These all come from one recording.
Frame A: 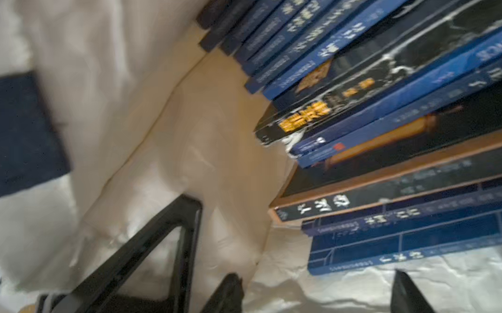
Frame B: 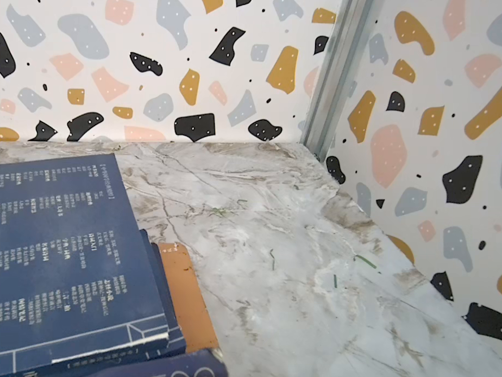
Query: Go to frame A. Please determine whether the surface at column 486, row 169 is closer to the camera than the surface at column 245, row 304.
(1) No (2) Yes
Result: (2) Yes
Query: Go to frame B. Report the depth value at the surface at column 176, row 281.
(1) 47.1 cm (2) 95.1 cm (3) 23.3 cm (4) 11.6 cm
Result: (3) 23.3 cm
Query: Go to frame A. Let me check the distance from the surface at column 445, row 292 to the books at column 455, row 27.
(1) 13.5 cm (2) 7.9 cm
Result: (1) 13.5 cm
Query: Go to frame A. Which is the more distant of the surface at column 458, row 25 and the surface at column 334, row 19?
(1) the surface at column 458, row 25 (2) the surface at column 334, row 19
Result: (2) the surface at column 334, row 19
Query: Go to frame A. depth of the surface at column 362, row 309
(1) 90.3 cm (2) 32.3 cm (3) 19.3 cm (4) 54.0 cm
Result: (3) 19.3 cm
